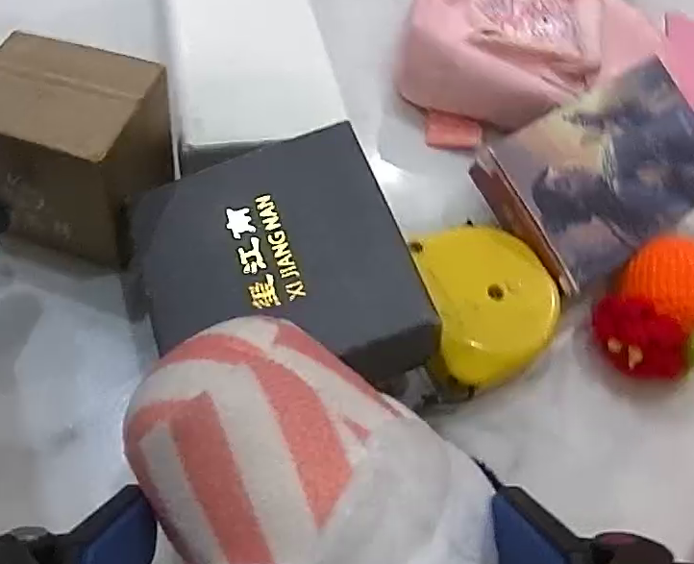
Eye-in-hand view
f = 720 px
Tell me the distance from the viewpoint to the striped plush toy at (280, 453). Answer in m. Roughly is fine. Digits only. 0.11
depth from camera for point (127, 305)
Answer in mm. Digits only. 232
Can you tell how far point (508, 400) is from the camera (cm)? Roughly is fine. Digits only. 23
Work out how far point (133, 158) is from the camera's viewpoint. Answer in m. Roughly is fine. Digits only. 0.21
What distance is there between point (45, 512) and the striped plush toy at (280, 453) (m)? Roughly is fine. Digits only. 0.12
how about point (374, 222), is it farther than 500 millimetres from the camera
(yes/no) no
